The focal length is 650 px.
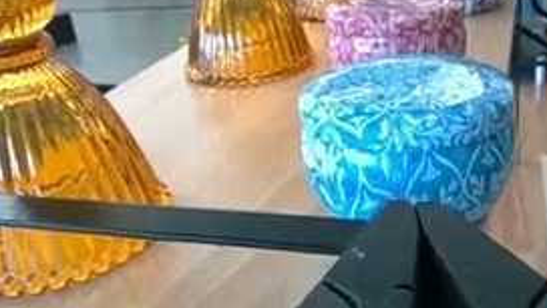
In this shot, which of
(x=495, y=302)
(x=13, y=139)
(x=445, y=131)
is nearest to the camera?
(x=495, y=302)

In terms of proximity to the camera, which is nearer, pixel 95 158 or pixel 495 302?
pixel 495 302

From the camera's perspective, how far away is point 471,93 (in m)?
0.162

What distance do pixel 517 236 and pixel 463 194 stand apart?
29.3 centimetres

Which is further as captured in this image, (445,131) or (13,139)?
(13,139)

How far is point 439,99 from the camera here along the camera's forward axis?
160 millimetres

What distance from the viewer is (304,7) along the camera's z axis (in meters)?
0.436

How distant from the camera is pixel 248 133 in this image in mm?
268

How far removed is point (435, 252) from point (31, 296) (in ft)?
0.422

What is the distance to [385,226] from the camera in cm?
9.4

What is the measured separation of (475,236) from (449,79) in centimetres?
9.2

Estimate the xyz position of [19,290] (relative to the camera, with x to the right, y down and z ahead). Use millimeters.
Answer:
(-66, 36, 181)

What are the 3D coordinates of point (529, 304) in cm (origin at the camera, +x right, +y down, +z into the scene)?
(2.8, 1.6, 6.8)

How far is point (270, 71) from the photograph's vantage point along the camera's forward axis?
12.93 inches

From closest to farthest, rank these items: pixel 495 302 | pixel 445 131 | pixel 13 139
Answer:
1. pixel 495 302
2. pixel 445 131
3. pixel 13 139

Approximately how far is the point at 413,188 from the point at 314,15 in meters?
0.293

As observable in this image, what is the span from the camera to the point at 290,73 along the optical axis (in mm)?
329

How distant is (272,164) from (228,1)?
12.5 cm

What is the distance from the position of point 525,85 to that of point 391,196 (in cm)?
58.2

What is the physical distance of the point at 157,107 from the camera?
312mm

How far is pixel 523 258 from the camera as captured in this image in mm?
403

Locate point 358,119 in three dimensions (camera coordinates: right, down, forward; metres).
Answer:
(0.021, -0.008, 0.159)
